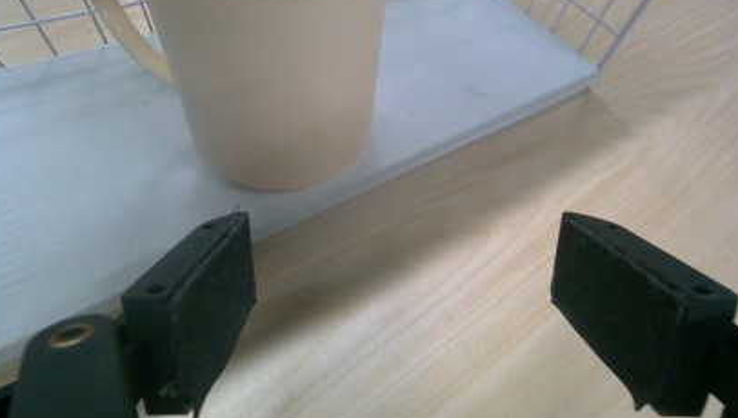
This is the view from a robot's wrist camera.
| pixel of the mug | (269, 82) |
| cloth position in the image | no cloth in this image |
